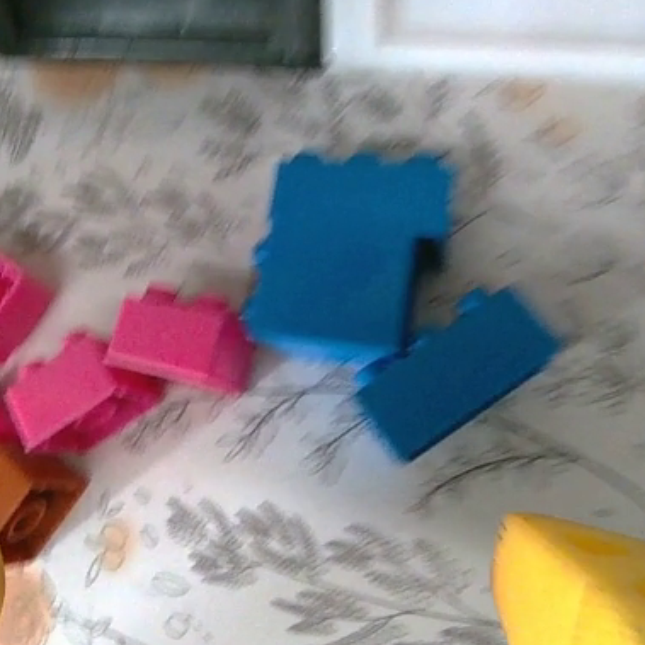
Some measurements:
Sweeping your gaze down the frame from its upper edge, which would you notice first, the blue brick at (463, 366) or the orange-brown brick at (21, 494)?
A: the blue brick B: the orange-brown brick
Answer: A
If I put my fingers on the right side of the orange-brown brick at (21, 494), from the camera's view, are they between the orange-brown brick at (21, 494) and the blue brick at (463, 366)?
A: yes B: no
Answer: A
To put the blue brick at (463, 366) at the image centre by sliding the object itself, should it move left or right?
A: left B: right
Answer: A
